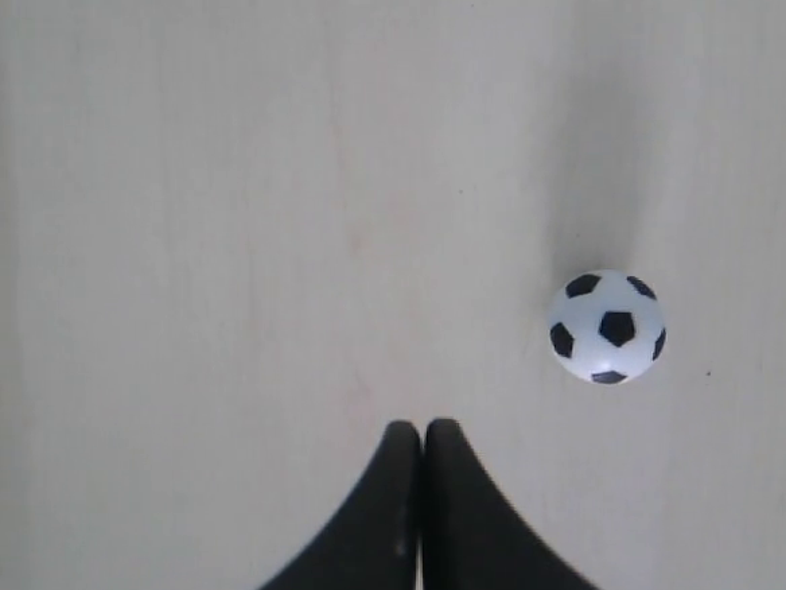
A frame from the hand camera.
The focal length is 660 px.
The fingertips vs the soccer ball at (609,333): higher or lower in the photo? The fingertips are lower in the photo.
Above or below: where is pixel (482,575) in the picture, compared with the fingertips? In the picture, pixel (482,575) is below the fingertips.
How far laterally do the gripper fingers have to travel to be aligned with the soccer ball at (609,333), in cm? Something like 5 cm right.
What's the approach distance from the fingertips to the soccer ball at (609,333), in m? Looks like 0.07 m.
